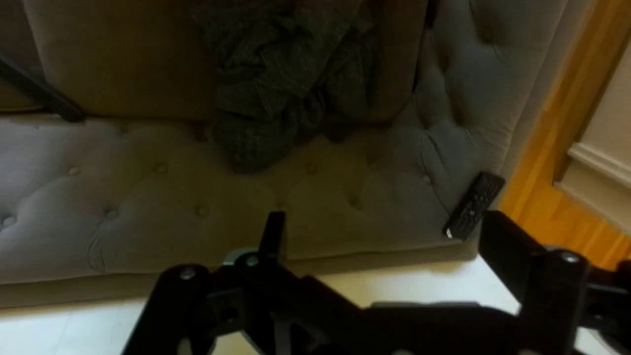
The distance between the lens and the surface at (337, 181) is 0.82m.
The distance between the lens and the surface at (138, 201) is 0.69m.
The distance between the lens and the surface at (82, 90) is 0.75m.
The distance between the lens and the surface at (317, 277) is 0.81m.
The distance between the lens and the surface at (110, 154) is 0.74m.
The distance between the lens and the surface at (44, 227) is 0.63m.
